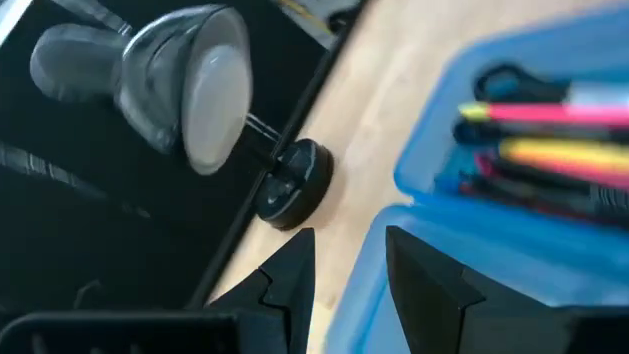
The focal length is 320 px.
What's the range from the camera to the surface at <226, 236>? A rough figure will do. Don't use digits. fifty-one centimetres
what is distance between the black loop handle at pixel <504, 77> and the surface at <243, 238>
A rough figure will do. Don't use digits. forty centimetres
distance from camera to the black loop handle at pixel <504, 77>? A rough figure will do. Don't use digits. twenty-five centimetres
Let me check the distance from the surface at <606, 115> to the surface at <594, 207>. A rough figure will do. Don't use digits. six centimetres
